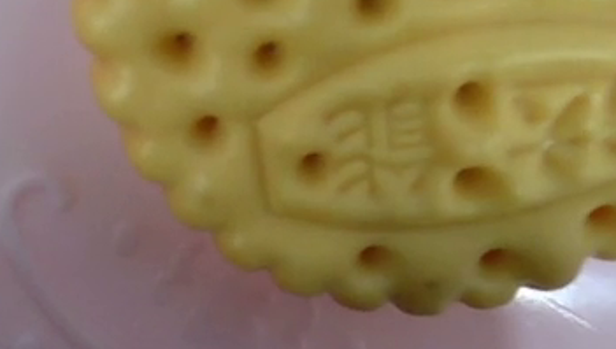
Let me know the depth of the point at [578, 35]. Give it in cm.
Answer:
around 5.8 centimeters
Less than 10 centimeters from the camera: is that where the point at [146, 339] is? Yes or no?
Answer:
yes
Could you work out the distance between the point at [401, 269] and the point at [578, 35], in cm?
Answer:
around 2.1 centimeters
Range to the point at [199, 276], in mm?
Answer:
around 66 millimeters
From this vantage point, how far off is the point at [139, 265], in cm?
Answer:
around 6.5 centimeters
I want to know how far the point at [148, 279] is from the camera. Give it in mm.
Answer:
around 66 millimeters
